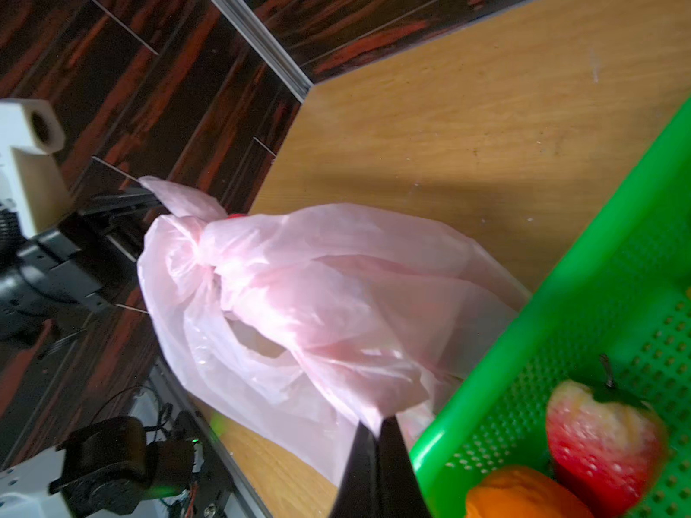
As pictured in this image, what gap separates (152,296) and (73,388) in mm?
633

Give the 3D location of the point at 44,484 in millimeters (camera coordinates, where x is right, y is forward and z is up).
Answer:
(-305, 336, -215)

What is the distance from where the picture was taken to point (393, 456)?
0.066 meters

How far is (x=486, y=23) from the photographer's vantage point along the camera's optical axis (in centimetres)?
42.5

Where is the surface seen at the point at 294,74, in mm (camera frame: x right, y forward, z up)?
(-130, 790, 465)

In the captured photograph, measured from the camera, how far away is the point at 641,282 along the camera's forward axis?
180 mm

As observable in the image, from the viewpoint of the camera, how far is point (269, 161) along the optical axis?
31.89 inches

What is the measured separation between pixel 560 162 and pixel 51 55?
0.785 m

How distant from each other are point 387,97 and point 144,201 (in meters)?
0.428

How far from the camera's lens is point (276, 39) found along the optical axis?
0.728m

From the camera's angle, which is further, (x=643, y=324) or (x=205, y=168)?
(x=205, y=168)

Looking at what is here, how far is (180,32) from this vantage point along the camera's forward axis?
0.643 metres

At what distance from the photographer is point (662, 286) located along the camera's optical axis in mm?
186

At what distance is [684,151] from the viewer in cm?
13.8

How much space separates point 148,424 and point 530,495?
67.6 cm

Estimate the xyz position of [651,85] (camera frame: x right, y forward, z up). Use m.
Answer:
(0.289, 0.242, 0.154)

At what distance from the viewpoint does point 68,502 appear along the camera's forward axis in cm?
34.5

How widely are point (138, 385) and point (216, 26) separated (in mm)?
765

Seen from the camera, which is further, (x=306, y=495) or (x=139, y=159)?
(x=139, y=159)

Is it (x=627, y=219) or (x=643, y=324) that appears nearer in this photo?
(x=627, y=219)

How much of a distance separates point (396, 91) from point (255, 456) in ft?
1.893

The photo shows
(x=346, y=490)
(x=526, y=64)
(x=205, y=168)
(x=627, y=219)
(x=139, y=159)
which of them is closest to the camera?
(x=346, y=490)

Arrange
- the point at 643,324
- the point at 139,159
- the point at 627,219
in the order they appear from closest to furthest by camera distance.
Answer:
the point at 627,219 → the point at 643,324 → the point at 139,159
